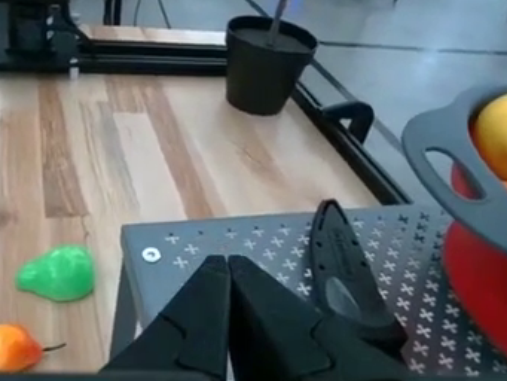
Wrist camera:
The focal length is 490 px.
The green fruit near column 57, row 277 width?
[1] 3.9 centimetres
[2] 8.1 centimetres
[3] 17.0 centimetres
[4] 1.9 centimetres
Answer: [1]
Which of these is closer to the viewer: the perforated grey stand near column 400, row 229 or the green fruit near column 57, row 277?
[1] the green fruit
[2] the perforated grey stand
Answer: [2]
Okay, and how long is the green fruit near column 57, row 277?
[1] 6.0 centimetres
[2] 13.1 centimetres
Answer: [1]
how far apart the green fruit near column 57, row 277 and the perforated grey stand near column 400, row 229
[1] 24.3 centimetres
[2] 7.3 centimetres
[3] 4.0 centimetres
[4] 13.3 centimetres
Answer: [1]
